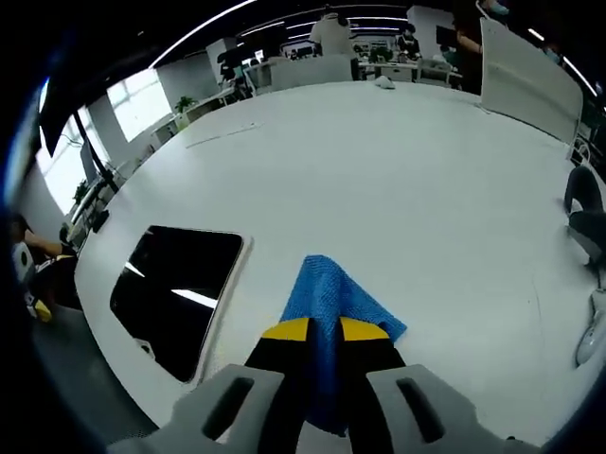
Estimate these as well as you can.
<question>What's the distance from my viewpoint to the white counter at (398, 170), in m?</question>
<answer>0.226 m</answer>
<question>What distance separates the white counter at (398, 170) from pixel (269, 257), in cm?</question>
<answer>18.3 cm</answer>
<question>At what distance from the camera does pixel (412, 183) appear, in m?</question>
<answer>0.207 m</answer>
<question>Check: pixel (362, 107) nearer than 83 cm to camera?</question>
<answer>yes</answer>
